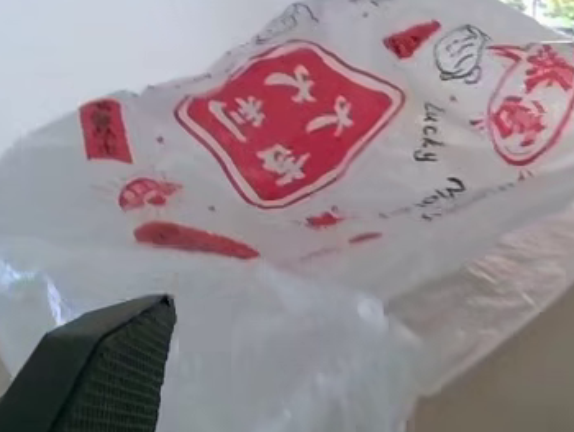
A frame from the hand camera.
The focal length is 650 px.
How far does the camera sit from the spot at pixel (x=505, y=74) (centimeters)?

From the viewpoint of this photo, the spot at pixel (x=505, y=74) is 25.3 cm away.

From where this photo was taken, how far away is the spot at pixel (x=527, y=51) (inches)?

The spot at pixel (x=527, y=51) sits 10.1 in from the camera.

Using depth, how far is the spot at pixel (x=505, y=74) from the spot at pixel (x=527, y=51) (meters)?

The actual distance between the spot at pixel (x=505, y=74) and the spot at pixel (x=527, y=51) is close to 0.014 m.

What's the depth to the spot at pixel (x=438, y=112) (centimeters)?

The spot at pixel (x=438, y=112) has a depth from the camera of 25.5 cm.

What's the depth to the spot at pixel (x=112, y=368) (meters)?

The z-distance from the camera to the spot at pixel (x=112, y=368) is 0.077 m.

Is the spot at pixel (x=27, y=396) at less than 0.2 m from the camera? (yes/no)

yes

